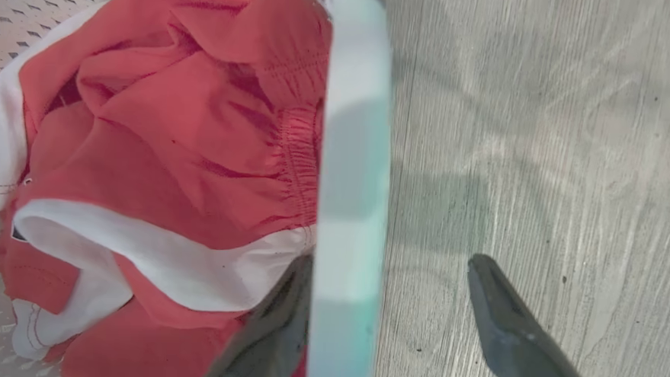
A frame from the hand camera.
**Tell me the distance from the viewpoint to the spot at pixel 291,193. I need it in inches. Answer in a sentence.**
Along the camera's viewing axis, the spot at pixel 291,193 is 7.6in out.

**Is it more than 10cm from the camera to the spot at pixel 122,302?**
Yes

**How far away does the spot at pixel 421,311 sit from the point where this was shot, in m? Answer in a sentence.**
From where the picture was taken, the spot at pixel 421,311 is about 0.226m away.

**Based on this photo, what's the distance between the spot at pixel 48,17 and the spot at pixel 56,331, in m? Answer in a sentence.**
The distance from the spot at pixel 48,17 to the spot at pixel 56,331 is 0.166m.

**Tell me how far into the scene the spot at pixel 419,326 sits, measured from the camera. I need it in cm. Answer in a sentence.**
The depth of the spot at pixel 419,326 is 22.7cm.

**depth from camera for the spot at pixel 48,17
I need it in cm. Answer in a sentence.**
Looking through the camera, the spot at pixel 48,17 is about 21.5cm away.

